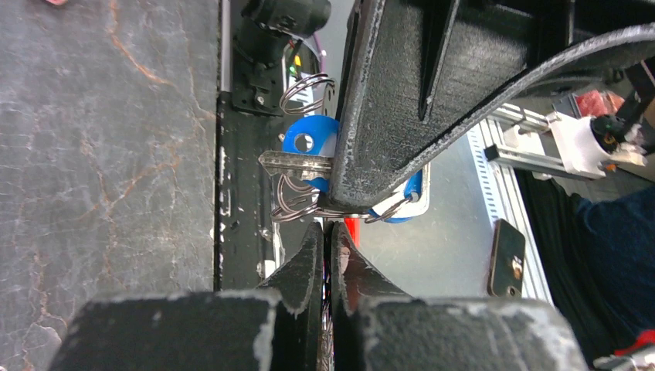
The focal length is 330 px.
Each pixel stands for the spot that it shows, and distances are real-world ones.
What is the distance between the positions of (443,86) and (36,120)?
370 mm

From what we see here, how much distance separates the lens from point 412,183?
0.106 metres

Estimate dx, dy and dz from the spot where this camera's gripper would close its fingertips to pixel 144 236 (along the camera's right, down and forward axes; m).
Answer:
(-0.179, 0.029, 0.169)

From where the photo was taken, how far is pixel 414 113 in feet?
0.327

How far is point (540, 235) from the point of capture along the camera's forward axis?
0.802m

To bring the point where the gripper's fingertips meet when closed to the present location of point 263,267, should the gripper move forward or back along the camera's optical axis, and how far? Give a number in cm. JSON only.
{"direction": "forward", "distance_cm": 21.5}

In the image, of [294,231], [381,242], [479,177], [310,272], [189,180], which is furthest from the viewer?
[479,177]

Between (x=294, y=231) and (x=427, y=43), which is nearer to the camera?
(x=427, y=43)

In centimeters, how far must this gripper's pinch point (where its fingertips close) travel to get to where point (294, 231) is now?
25.2

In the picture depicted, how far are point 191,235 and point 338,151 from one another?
0.290 metres

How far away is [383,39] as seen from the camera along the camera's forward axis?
0.099 m

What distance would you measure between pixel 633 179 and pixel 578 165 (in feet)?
10.937

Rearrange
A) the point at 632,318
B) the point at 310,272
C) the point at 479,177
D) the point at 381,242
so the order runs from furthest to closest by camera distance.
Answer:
the point at 632,318 → the point at 479,177 → the point at 381,242 → the point at 310,272

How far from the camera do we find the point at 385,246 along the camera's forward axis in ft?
1.490

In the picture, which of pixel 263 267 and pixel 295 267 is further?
pixel 263 267

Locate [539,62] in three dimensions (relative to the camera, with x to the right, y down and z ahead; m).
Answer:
(0.067, -0.040, 0.107)

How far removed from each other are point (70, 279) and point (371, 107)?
313 mm

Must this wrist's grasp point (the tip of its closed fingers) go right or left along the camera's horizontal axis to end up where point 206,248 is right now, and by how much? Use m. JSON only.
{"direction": "left", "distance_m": 0.128}

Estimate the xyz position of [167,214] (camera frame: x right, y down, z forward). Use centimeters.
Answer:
(-16.6, 2.8, 33.5)

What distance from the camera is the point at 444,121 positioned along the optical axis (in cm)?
10.1

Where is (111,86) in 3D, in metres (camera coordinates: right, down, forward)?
(-0.234, -0.106, 0.349)

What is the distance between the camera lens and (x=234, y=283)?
344 mm

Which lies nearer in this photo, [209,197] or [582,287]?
[209,197]

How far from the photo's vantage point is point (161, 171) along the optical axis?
346 mm

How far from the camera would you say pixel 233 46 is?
43.0cm

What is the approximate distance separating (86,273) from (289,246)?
19.1 cm

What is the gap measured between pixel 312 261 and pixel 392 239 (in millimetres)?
382
